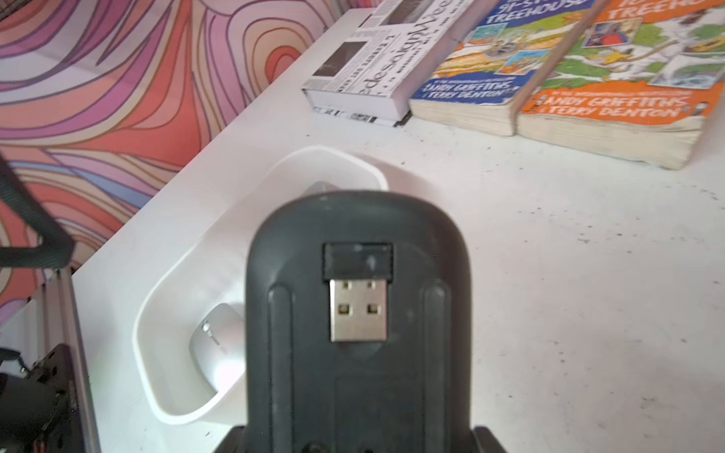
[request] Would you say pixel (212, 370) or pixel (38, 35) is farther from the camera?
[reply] pixel (38, 35)
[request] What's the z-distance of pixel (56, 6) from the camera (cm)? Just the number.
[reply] 51.7
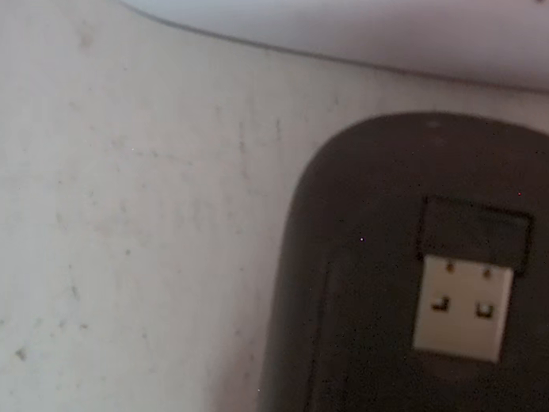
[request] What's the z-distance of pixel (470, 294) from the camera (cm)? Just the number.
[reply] 6.8
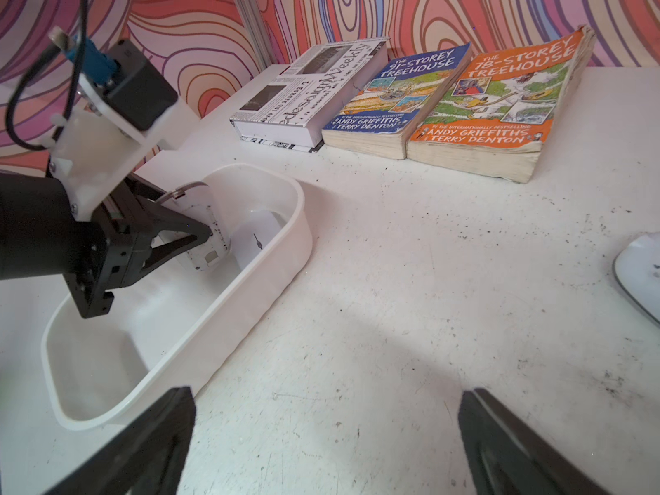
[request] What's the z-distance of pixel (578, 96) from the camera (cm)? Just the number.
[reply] 32.1
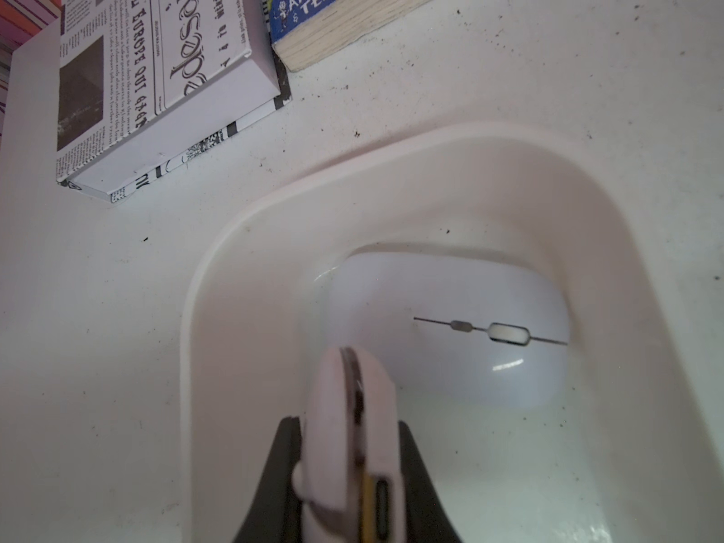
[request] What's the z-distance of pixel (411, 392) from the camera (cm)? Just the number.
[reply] 15.3
